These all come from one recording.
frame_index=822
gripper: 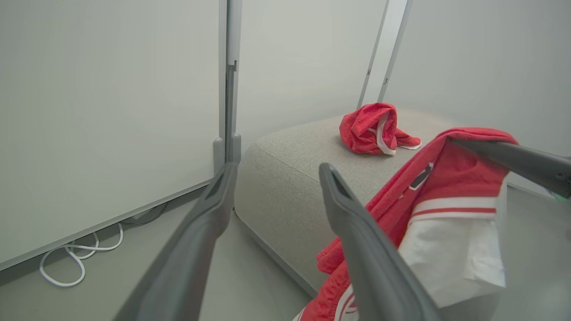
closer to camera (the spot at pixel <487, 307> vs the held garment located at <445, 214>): The held garment located at <445, 214>.
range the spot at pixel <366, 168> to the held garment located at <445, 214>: 26.4 cm.
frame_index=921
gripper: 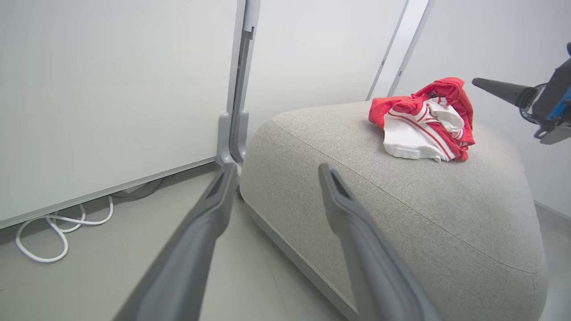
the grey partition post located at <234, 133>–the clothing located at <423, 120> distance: 58.5 cm.
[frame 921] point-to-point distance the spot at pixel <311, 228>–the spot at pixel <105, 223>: 52.9 cm.
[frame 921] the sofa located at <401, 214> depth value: 31.0 cm.
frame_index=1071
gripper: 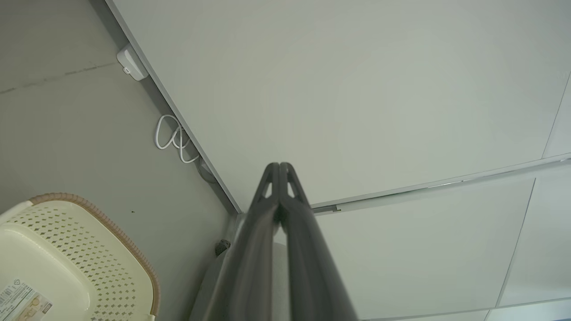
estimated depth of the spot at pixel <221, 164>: 83.7 cm.
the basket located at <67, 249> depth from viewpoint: 37.6 cm.
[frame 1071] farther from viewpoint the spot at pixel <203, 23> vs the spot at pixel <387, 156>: The spot at pixel <387, 156>.
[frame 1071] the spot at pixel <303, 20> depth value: 56.3 cm.
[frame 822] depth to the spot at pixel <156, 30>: 51.3 cm.
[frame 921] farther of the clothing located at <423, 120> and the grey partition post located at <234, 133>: The grey partition post.
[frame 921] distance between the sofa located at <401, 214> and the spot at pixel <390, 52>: 133.8 cm.
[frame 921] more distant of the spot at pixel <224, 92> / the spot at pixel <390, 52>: The spot at pixel <390, 52>.
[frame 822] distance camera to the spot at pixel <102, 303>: 47.6 cm.
